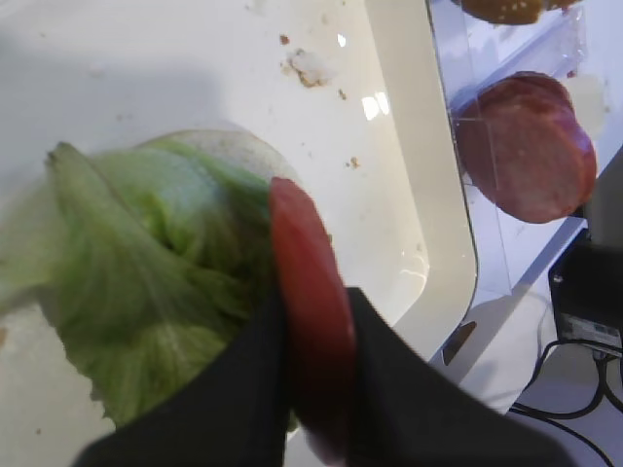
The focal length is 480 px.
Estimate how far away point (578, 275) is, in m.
0.444
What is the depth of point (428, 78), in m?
0.205
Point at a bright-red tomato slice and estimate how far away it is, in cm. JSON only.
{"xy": [310, 293], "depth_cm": 9.7}
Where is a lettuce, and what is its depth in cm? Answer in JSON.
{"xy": [137, 293], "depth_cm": 12.4}
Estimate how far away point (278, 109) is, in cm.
18.0
